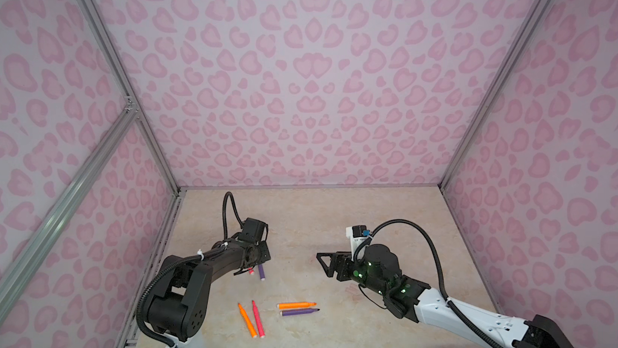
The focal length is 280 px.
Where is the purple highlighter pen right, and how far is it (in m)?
(285, 312), 0.878 m
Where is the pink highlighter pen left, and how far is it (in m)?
(256, 314), 0.874 m
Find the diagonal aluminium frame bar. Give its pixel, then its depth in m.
(94, 161), 0.752 m
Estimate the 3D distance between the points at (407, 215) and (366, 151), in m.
0.308
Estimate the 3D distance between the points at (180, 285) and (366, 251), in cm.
39.8
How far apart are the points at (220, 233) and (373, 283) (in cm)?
64.5
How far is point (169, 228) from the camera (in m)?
1.125
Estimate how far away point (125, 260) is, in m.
0.932
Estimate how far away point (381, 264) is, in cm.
61.1
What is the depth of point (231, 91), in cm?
94.4
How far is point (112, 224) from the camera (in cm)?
87.5
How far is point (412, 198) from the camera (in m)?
1.203
